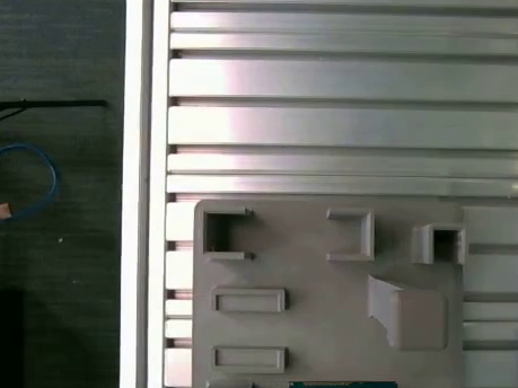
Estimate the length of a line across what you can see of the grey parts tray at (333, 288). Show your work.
True size ~ 21.6 cm
Edge pixels: (193, 326), (461, 326)
Size in pixels = 461 - 193 = 268 px
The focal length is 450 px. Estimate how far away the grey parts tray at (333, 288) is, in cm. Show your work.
Distance = focal length * true size / size in pixels = 450 * 21.6 / 268 = 36.3 cm
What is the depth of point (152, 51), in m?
0.376
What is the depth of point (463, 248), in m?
0.325
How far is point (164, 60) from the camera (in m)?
0.368
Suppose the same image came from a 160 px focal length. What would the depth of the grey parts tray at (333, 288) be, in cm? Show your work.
Distance = focal length * true size / size in pixels = 160 * 21.6 / 268 = 12.9 cm
